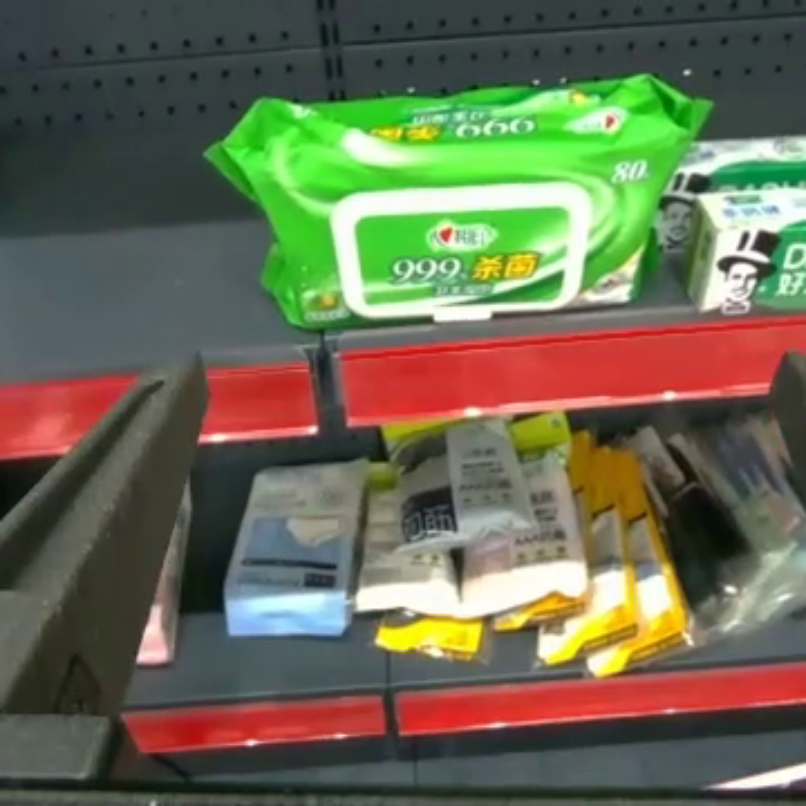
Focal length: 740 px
Is the x-value of the green wipes pack at (x=460, y=204) larger than that of the tall pale blue wipes pack at (x=289, y=569) in the image?
A) no
B) yes

B

If every pixel's y is replaced by the image height minus y, which side of the green wipes pack at (x=460, y=204) does the tall pale blue wipes pack at (x=289, y=569) land on, left or right?
A) right
B) left

B

Pushing a blind up over this picture from the bottom, which disappears first: the green wipes pack at (x=460, y=204) or the tall pale blue wipes pack at (x=289, y=569)?
A) the green wipes pack
B) the tall pale blue wipes pack

B

